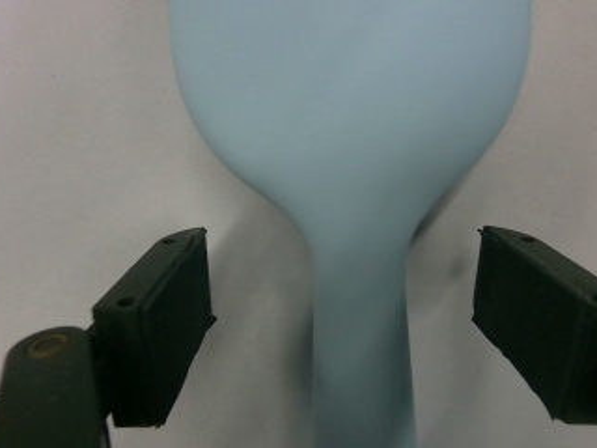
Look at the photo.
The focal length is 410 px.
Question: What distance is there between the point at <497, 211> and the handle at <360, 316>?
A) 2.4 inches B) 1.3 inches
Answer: A

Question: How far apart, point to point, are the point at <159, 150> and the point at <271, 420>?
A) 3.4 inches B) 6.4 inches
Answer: A

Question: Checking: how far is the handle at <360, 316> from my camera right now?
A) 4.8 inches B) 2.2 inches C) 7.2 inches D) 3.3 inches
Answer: D

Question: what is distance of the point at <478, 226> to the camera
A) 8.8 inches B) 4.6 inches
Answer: B

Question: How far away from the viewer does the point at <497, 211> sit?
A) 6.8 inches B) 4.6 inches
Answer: B

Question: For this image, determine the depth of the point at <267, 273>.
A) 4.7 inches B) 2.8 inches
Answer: A

